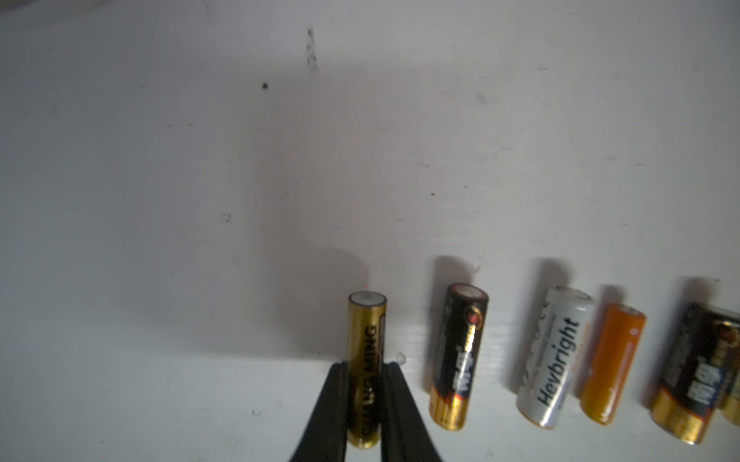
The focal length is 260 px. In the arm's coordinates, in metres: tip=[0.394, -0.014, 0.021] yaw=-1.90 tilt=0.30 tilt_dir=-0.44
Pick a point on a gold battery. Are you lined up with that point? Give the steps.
Gold battery: at (366, 324)
Where the gripper would land: (367, 373)
Gap right in the image ~ -0.001 m
Gap up in the image ~ 0.024 m
Image right, in the arm's axes = (cos(yaw), sin(yaw)) = (cos(-1.90), sin(-1.90)) = (-0.323, -0.946)
Image up, in the arm's axes = (-sin(yaw), cos(yaw)) = (0.946, -0.323)
Move = gap right * image right + gap up * image up = -0.001 * (-0.323, -0.946) + 0.024 * (0.946, -0.323) = (0.023, -0.007) m
New position = tip + move = (0.394, -0.014) + (0.023, -0.007) = (0.417, -0.021) m
Distance to move = sqrt(0.023**2 + (-0.007)**2) = 0.024 m
Lined up (within 0.02 m)? 0.024 >= 0.02, so no
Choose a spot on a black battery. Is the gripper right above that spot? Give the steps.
Black battery: at (460, 352)
Where the gripper would land: (367, 373)
Gap right in the image ~ 0.031 m
Gap up in the image ~ 0.011 m
Image right, in the arm's axes = (cos(yaw), sin(yaw)) = (cos(-1.90), sin(-1.90)) = (-0.323, -0.946)
Image up, in the arm's axes = (-sin(yaw), cos(yaw)) = (0.946, -0.323)
Move = gap right * image right + gap up * image up = 0.031 * (-0.323, -0.946) + 0.011 * (0.946, -0.323) = (0.000, -0.033) m
New position = tip + move = (0.394, -0.014) + (0.000, -0.033) = (0.394, -0.047) m
Distance to move = sqrt(0.000**2 + (-0.033)**2) = 0.033 m
Lined up (within 0.02 m)? 0.033 >= 0.02, so no
